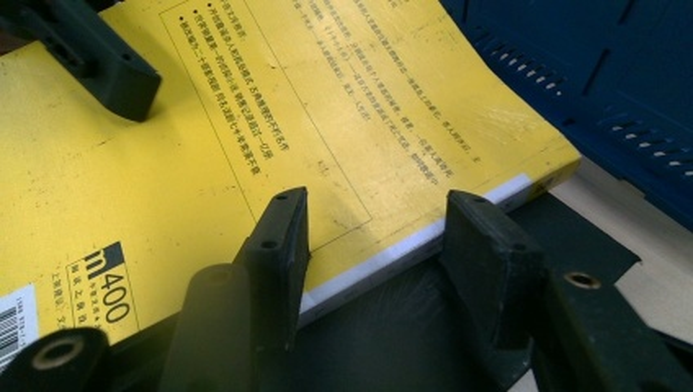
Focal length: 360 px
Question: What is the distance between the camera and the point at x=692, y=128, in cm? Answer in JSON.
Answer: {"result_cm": 13.2}

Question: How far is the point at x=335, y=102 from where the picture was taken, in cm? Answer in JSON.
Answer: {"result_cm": 13.3}

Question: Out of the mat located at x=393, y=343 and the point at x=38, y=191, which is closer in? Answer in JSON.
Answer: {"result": "mat located at x=393, y=343"}

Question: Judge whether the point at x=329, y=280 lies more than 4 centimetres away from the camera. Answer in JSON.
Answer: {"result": true}

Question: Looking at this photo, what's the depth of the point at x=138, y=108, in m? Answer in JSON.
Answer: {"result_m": 0.126}

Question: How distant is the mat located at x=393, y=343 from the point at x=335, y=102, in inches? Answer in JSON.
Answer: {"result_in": 3.4}

